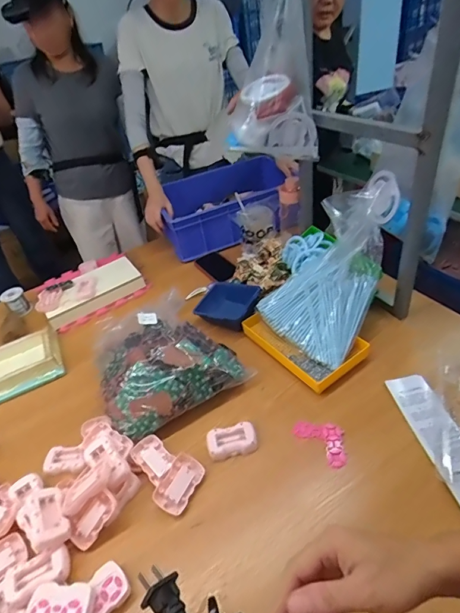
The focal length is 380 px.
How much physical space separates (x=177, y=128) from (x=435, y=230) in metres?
0.852

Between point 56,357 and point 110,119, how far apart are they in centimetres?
98.8

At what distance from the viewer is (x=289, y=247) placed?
93.8cm

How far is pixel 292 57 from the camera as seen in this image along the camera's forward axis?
0.690 meters

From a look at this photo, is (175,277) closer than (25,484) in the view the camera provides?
No

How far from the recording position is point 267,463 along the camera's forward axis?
648mm

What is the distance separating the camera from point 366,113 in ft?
4.089

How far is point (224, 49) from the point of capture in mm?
1070

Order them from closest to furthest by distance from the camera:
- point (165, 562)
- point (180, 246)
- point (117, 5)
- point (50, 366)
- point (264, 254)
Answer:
point (165, 562), point (50, 366), point (264, 254), point (180, 246), point (117, 5)

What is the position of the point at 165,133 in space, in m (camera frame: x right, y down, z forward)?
(-0.203, -0.544, 1.197)

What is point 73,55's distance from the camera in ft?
4.060

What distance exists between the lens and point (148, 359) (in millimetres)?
722

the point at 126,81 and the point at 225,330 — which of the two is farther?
the point at 126,81

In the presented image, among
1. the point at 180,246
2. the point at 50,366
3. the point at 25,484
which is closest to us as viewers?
the point at 25,484

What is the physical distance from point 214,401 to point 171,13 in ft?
3.291

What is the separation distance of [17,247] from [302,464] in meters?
2.095

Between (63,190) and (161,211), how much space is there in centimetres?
63.8

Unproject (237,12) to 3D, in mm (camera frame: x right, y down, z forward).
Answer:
(38, -1498, 1938)

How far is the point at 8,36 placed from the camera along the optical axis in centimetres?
205.2

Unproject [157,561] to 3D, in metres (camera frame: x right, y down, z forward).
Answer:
(-0.106, 0.375, 0.560)

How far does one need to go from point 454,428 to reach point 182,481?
1.528ft

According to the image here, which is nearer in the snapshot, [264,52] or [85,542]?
[85,542]

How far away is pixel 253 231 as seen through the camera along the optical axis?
3.419 ft
